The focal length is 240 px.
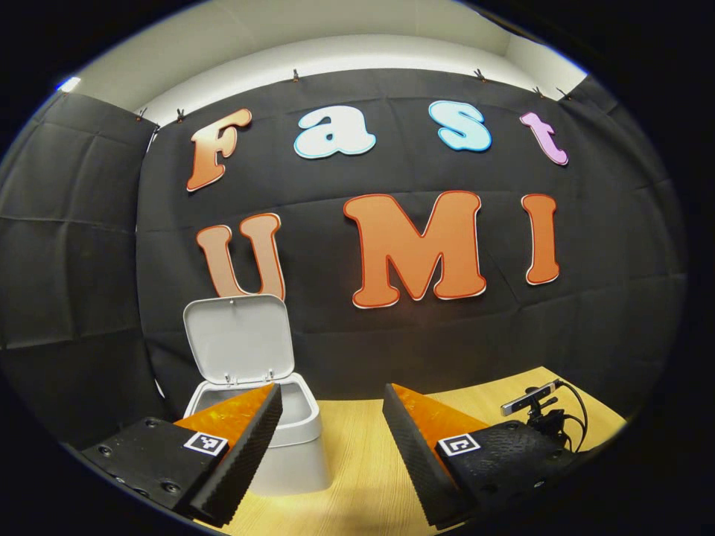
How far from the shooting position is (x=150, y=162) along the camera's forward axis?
622mm

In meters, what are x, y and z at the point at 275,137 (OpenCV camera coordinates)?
(-0.250, -0.486, 0.635)

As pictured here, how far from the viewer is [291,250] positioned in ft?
2.112

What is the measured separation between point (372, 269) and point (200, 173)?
0.713m

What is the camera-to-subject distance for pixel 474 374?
2.163 ft

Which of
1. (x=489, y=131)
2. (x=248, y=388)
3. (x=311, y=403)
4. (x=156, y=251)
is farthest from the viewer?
(x=156, y=251)

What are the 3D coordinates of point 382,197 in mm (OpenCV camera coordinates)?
(69, -210, 602)

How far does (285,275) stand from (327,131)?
512mm

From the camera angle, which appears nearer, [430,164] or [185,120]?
[430,164]

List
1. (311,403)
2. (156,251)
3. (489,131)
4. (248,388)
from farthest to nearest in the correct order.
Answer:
(156,251) → (489,131) → (248,388) → (311,403)

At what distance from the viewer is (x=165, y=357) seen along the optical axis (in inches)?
24.27

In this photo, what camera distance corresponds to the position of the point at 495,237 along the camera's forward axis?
585 millimetres

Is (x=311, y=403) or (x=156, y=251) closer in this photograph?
(x=311, y=403)

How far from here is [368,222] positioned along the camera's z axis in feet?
2.005

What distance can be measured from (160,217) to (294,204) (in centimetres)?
54.2

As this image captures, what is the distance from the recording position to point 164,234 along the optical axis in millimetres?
644

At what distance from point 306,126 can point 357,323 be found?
70.0 cm

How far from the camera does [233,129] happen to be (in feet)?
2.110

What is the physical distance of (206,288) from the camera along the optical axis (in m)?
0.686

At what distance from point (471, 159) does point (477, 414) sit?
852 millimetres

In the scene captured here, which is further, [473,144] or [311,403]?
[473,144]

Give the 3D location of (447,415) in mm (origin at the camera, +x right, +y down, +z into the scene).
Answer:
(49, 84, 93)

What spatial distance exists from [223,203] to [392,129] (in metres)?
0.589
